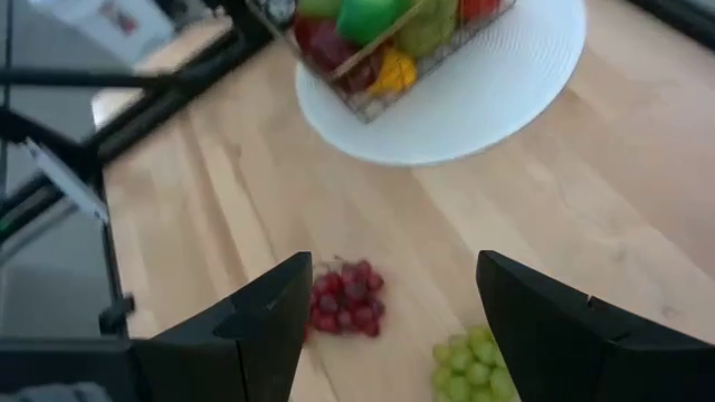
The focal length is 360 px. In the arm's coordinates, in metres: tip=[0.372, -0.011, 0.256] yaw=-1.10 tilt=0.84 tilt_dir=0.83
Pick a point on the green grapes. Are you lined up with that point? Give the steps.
Green grapes: pixel (467, 360)
Spot straight below the gripper: (472, 326)
Offset right in the picture ≈ -0.006 m
Offset up in the picture ≈ -0.026 m
Picture right, in the arm's axes = (cos(yaw), sin(yaw)) = (cos(-1.10), sin(-1.10)) = (0.454, -0.891)
Picture up, in the arm's axes = (-sin(yaw), cos(yaw)) = (0.891, 0.454)
Move = offset right × picture right + offset up × picture up = -0.006 × (0.454, -0.891) + (-0.026) × (0.891, 0.454) = (-0.026, -0.006) m
New position = tip + move = (0.372, -0.011) + (-0.026, -0.006) = (0.346, -0.017) m
Length of the move = √((-0.026)² + (-0.006)²) = 0.027 m
Lined up (within 0.02 m)? 0.027 ≥ 0.02, so no
